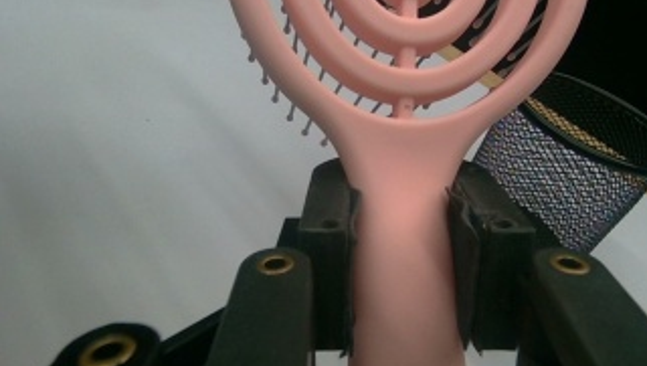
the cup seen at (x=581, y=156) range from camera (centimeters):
17.9
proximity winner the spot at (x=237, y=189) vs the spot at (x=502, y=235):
spot at (x=502, y=235)
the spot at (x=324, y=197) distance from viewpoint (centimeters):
8.1
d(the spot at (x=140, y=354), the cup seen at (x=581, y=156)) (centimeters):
18.3
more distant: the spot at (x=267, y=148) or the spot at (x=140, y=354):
spot at (x=267, y=148)
